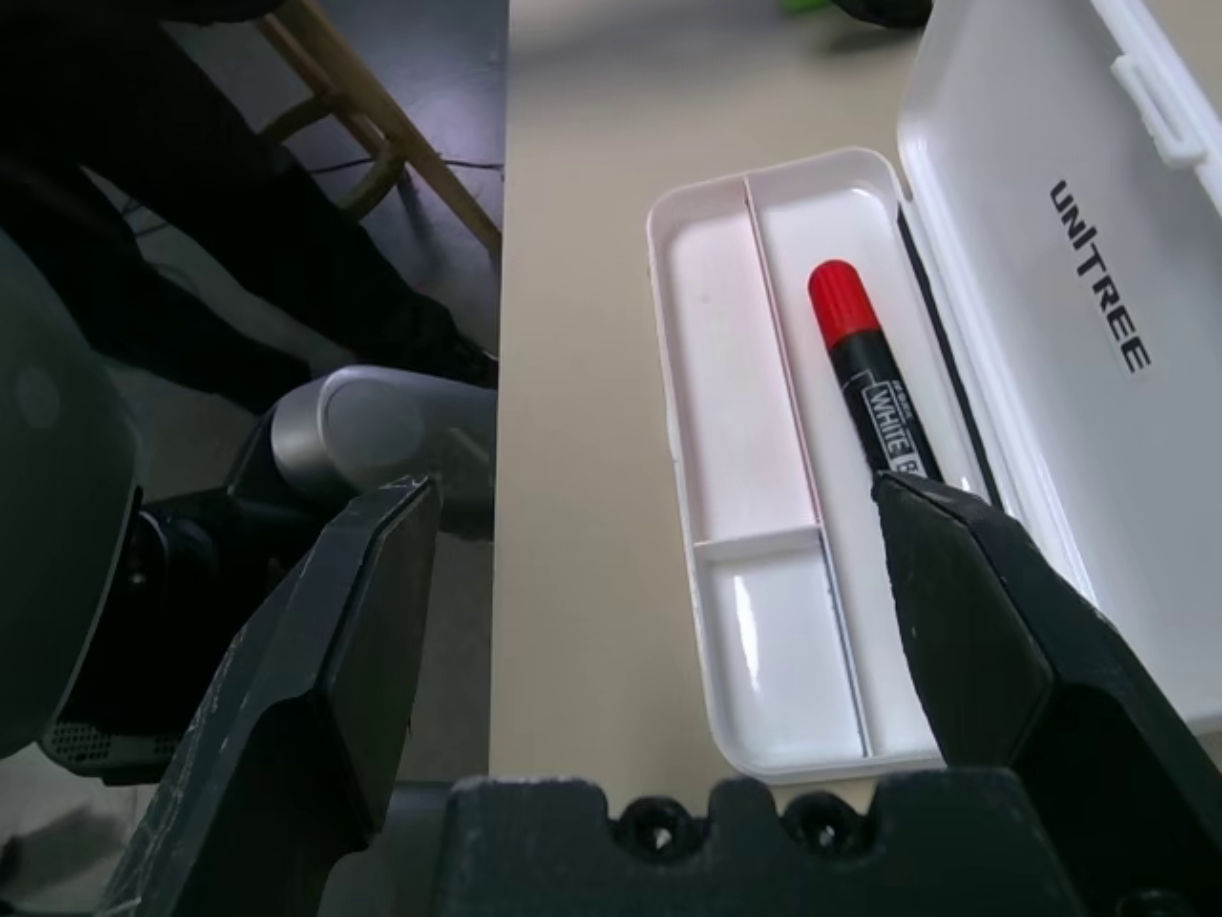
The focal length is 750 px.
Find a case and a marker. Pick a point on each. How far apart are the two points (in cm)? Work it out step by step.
Case: at (1041, 277), depth ≈ 19.1 cm
Marker: at (888, 428), depth ≈ 21.2 cm
Offset in the image plane ≈ 4.9 cm
Depth offset = 21.2 - 19.1 = 2.1 cm
Distance = sqrt(offset in the image plane^2 + depth offset^2) = sqrt(4.9^2 + 2.1^2) = 5.3 cm
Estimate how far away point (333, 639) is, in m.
0.081
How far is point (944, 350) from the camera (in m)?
0.228
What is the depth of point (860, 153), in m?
0.266
